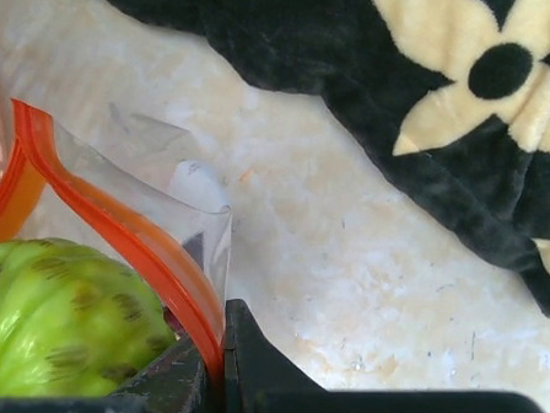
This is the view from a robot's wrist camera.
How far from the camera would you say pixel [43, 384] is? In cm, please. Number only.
8.8
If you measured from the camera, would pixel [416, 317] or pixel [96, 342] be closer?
pixel [96, 342]
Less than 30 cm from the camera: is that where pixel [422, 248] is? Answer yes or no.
no
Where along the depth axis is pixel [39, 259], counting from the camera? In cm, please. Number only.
10.4
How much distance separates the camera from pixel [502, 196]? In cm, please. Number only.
33.8
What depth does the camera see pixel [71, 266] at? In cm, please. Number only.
10.4
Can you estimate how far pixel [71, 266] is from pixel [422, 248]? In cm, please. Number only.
35.7
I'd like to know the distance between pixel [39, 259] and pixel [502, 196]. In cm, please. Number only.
31.3
